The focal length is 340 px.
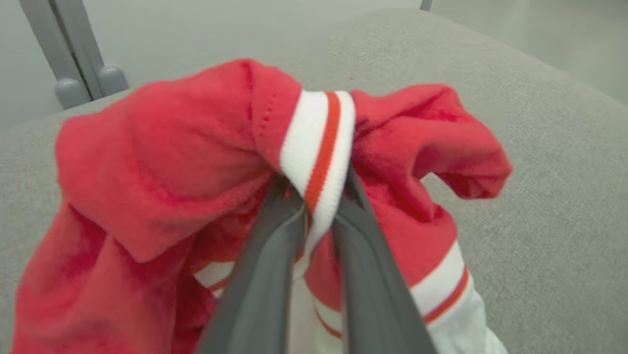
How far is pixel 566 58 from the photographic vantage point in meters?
1.567

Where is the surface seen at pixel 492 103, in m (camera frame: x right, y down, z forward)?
(0.206, -0.085, 0.389)

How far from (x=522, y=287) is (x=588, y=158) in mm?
196

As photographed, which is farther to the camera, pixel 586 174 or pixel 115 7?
pixel 115 7

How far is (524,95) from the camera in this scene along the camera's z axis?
41.2 cm

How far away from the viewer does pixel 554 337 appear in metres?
0.228

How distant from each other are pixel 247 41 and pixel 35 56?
0.378 m

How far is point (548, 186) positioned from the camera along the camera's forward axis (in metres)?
0.313

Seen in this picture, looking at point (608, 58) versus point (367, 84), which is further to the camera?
point (608, 58)

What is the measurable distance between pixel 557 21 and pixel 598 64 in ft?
1.352

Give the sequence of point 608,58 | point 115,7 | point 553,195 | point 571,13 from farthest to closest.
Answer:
1. point 571,13
2. point 608,58
3. point 115,7
4. point 553,195

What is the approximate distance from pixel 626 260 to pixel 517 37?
1743mm

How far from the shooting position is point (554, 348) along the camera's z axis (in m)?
0.224

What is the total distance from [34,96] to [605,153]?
0.776 meters

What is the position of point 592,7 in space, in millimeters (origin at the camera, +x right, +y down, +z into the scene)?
(1769, -1070, 2028)

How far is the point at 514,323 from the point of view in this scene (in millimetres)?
227

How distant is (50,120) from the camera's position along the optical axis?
321 millimetres

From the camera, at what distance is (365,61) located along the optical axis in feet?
1.363

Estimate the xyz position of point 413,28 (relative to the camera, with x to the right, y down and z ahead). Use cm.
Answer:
(15.7, -23.5, 51.6)

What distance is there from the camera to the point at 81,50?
51.2cm

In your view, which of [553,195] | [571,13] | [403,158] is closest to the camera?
[403,158]

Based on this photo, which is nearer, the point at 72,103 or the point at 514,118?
the point at 514,118

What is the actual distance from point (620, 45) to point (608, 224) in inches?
82.91
